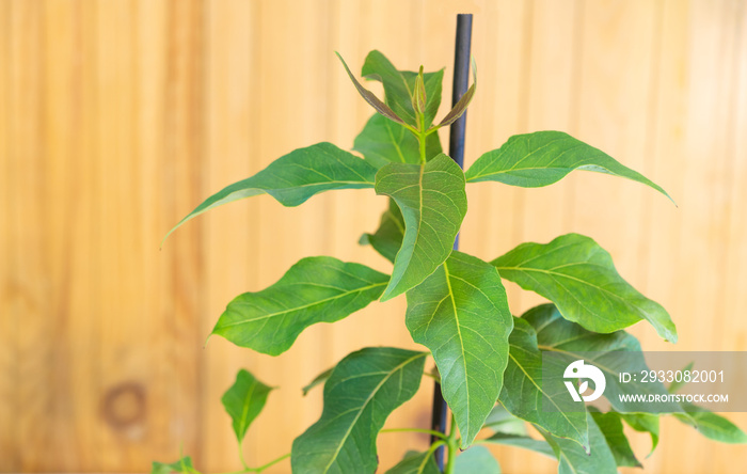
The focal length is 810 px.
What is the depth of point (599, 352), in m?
0.62
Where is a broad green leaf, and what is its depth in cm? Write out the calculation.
Pixel: (545, 161)
Edge pixels: (475, 161), (665, 191)
Size in the image = sqrt((665 - 475)^2 + (191 - 161)^2) = 192 px
True size ≈ 13.2 cm
Depth = focal length * true size / size in the image = 810 * 13.2 / 192 = 55.7 cm
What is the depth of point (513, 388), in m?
0.55
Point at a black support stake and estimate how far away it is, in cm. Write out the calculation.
Pixel: (460, 161)
Edge pixels: (441, 469), (463, 14)
Size in the image = sqrt((463 - 441)^2 + (469 - 14)^2) = 456 px
True size ≈ 34.2 cm
Depth = focal length * true size / size in the image = 810 * 34.2 / 456 = 60.8 cm
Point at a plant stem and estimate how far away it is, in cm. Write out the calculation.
Pixel: (416, 430)
Edge pixels: (382, 429), (445, 435)
Size in the image = sqrt((445 - 382)^2 + (435 - 429)^2) = 63 px
True size ≈ 5.0 cm
Depth = focal length * true size / size in the image = 810 * 5.0 / 63 = 64.3 cm
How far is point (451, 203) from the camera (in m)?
0.49
